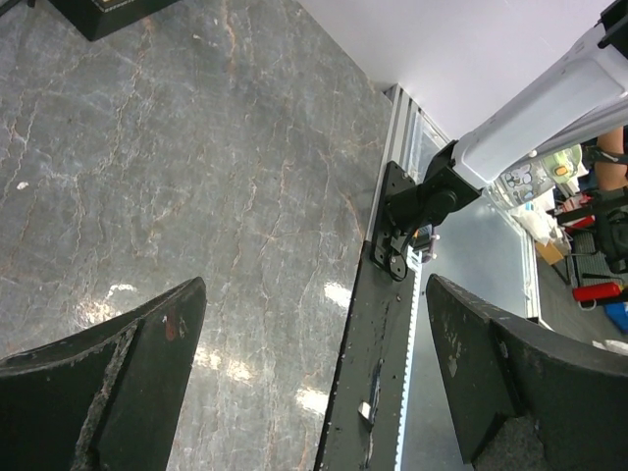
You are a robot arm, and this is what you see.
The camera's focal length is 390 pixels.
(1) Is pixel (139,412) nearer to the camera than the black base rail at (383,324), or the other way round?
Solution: Pixel (139,412).
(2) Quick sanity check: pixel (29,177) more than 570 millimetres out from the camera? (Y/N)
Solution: N.
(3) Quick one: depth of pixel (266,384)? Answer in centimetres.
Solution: 38.6 centimetres.
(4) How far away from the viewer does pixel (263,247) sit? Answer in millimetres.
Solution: 432 millimetres.
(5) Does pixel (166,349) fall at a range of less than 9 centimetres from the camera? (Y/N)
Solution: N.
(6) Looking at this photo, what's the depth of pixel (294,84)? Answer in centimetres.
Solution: 55.2 centimetres.
